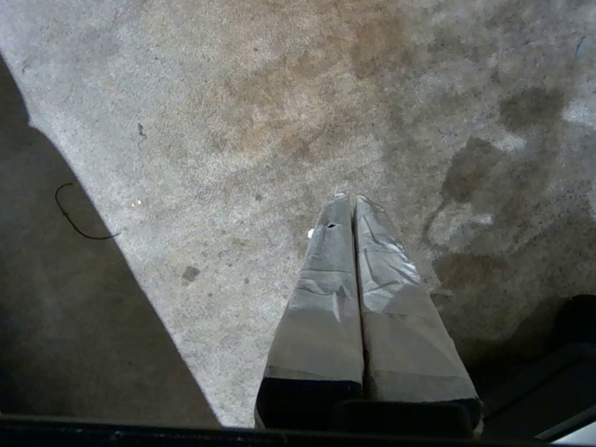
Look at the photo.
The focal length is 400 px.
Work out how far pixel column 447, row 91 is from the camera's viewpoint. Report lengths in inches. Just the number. 18.5
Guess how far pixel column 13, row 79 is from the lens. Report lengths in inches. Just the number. 19.9
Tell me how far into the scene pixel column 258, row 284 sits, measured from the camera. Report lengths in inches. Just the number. 20.7
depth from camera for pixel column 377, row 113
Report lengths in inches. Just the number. 18.9
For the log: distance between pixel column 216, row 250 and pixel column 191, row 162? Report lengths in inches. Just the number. 4.5
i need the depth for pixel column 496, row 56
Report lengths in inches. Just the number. 18.0
